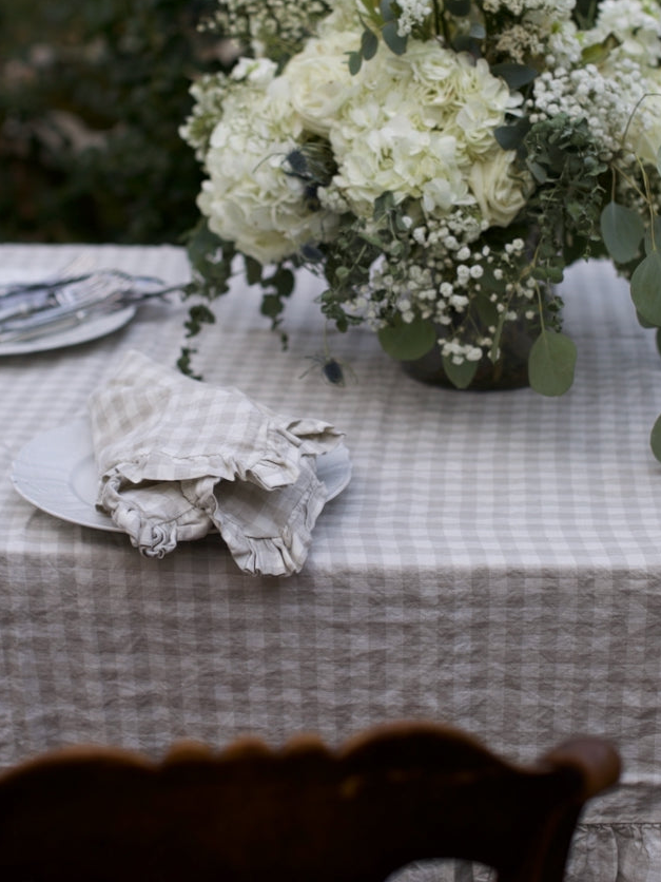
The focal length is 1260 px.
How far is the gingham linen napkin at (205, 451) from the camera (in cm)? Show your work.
Edge pixels: (94, 400), (341, 492)
Actual span: about 20.6 cm
Span in pixels = sqrt((341 - 94)^2 + (492 - 400)^2) = 264 px
Depth = focal length * actual span / span in pixels = 1260 * 20.6 / 264 = 98.3 cm
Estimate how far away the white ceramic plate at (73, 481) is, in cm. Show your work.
Edge pixels: (11, 466), (338, 494)
Actual span: about 28.1 cm
Span in pixels = sqrt((338 - 11)^2 + (494 - 466)^2) = 328 px
Depth = focal length * actual span / span in pixels = 1260 * 28.1 / 328 = 107.9 cm
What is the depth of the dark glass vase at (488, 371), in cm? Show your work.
Edge pixels: (406, 374), (537, 332)
Actual span: about 13.8 cm
Span in pixels = sqrt((537 - 406)^2 + (374 - 332)^2) = 138 px
Depth = focal length * actual span / span in pixels = 1260 * 13.8 / 138 = 126.0 cm
